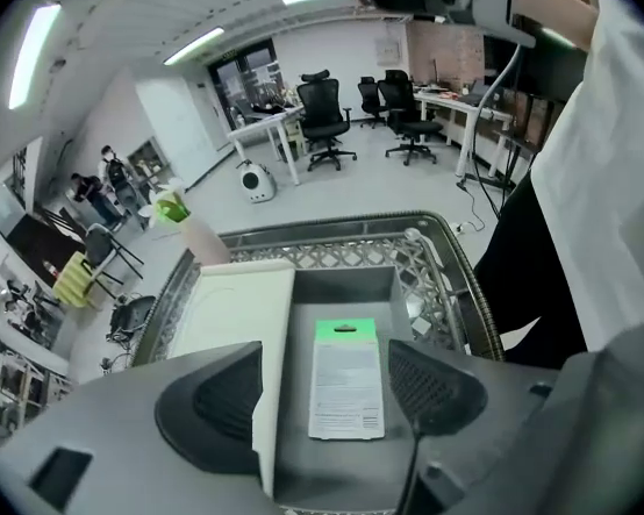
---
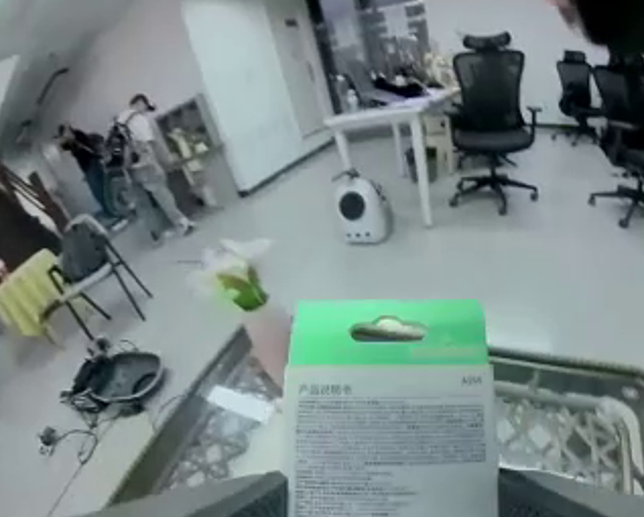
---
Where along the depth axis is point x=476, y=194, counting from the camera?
224.5 centimetres
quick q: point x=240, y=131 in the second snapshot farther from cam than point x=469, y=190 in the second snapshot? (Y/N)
Y
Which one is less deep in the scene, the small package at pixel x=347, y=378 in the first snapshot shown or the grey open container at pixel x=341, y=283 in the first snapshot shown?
The small package
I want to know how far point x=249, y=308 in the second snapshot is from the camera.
33.2 centimetres
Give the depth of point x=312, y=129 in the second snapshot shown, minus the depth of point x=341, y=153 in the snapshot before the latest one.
291.4 centimetres
